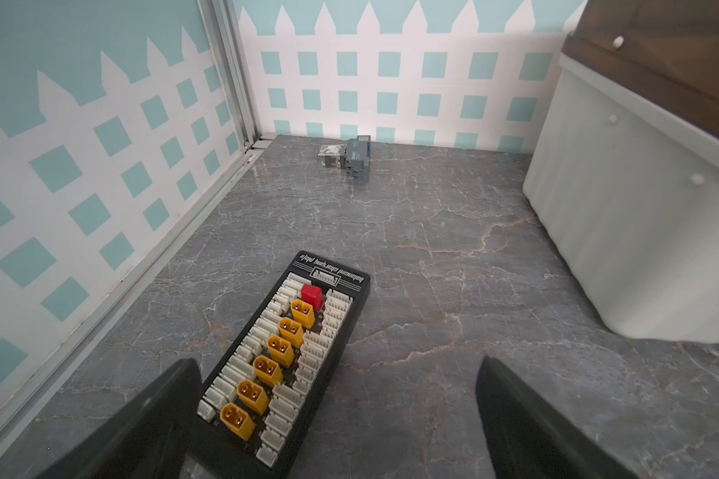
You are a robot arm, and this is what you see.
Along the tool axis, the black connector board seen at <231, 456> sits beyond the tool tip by 1.8 cm.
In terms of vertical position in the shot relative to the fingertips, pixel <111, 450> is further down.
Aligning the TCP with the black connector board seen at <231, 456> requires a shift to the left.
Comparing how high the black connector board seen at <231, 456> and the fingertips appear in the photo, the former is lower.
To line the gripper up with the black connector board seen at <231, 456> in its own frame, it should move 5.4 cm left and 8.5 cm down.
